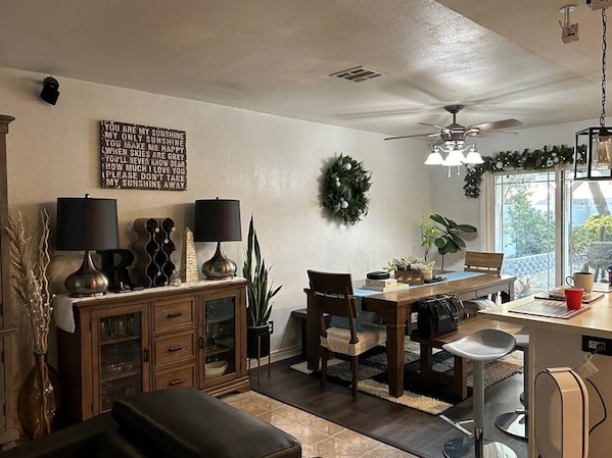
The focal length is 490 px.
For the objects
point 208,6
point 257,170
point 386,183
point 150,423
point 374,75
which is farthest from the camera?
point 386,183

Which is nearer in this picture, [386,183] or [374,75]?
[374,75]

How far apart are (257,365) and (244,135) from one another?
2.09 metres

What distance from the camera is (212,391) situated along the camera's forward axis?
3.78 metres

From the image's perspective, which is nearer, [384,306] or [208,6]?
[208,6]

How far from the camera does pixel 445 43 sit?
111 inches

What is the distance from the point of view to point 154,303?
3457 mm

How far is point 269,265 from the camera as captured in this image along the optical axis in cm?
477

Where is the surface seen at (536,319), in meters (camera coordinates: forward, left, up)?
(2.20, -1.04, -0.41)

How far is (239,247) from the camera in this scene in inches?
179

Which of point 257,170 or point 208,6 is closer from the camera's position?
point 208,6

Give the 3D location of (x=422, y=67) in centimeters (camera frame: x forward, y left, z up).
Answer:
(327, -77, 107)

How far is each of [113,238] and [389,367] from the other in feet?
7.39

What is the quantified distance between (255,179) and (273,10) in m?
2.38

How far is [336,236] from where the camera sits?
17.9 feet

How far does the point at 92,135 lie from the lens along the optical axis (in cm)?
359

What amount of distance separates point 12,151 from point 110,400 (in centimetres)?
178

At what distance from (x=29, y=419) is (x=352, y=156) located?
3962mm

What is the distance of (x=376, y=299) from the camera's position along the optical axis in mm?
3849

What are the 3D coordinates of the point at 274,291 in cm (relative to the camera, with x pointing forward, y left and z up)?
(480, 31, -61)

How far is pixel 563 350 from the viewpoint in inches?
87.6

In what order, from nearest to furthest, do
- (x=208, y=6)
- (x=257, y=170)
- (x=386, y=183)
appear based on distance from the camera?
1. (x=208, y=6)
2. (x=257, y=170)
3. (x=386, y=183)

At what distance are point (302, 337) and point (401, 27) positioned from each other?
3290 millimetres
